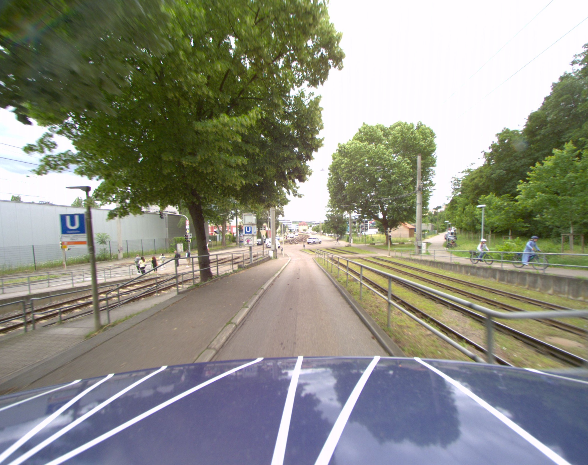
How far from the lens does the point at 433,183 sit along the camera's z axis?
39736mm

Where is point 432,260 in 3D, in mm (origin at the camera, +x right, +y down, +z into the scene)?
(10932, 2248, 17461)

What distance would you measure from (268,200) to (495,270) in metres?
12.4

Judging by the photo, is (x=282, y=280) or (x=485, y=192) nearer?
(x=282, y=280)

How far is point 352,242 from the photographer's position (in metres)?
55.3

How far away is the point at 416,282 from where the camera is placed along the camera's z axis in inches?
490

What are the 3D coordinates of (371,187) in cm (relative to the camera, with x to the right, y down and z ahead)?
(1188, -681, 3440)

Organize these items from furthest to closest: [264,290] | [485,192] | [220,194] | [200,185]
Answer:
[485,192] → [220,194] → [264,290] → [200,185]

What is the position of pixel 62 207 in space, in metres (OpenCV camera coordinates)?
(-27.55, -2.98, 28.19)

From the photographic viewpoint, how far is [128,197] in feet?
24.8

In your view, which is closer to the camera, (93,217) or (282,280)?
(282,280)

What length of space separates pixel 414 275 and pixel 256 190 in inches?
464

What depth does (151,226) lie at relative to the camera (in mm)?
41131

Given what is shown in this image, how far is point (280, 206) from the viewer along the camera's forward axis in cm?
977

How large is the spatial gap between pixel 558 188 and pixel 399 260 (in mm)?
11965

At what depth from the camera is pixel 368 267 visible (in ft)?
61.8

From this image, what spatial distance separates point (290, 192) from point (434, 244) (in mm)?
41590

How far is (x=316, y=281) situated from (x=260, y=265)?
8273 millimetres

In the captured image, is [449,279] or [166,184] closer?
[166,184]

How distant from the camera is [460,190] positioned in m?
69.1

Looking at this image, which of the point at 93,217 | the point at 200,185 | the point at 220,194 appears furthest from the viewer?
the point at 93,217

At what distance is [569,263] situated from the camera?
1083 cm

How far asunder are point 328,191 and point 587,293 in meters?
37.0
